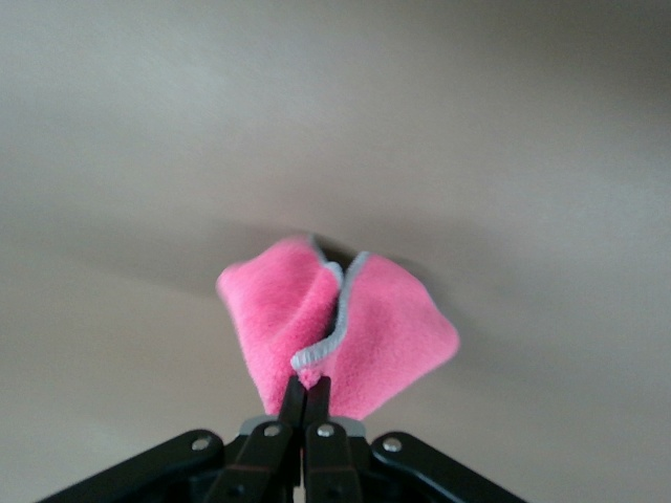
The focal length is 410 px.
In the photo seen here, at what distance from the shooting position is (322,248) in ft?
1.12

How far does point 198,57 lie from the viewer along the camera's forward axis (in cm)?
31.1

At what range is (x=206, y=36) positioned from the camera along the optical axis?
30.7 centimetres

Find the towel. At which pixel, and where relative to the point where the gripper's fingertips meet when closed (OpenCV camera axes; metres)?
(341, 330), offset (0.012, -0.026, 0.012)

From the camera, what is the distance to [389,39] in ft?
0.99

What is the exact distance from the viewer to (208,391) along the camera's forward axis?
37.4cm

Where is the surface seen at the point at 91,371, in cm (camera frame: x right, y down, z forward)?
(-22.9, 11.0, 37.3)

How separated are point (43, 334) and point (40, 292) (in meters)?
0.04

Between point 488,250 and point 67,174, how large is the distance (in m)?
0.35

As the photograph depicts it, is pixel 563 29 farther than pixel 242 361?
No

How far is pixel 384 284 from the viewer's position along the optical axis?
0.23 meters

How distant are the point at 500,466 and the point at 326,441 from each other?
0.34m

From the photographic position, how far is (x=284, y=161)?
0.33 m

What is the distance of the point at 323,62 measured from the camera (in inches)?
12.15

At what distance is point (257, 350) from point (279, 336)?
13 millimetres

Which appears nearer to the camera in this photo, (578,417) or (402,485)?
(402,485)

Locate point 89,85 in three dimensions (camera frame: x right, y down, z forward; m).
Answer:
(-0.197, -0.133, 0.318)
